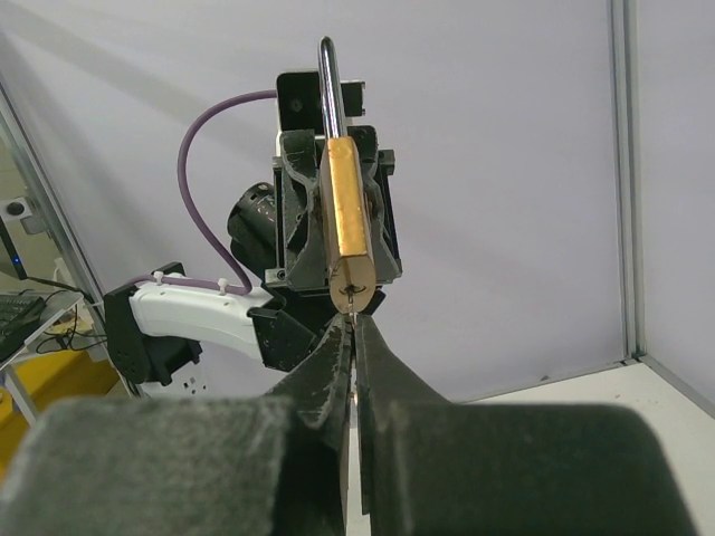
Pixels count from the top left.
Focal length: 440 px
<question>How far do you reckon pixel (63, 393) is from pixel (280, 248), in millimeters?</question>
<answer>2942 mm</answer>
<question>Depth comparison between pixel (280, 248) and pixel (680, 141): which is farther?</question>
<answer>pixel (680, 141)</answer>
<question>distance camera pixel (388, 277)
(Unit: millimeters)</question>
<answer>229 mm</answer>
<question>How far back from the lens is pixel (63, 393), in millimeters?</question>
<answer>2550 mm</answer>
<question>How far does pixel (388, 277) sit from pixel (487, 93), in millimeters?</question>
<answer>631 mm</answer>
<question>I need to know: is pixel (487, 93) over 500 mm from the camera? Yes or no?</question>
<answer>yes</answer>
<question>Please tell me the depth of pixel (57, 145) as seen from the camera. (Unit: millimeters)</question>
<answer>752 mm</answer>
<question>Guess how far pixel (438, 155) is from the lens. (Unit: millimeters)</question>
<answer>773 mm</answer>
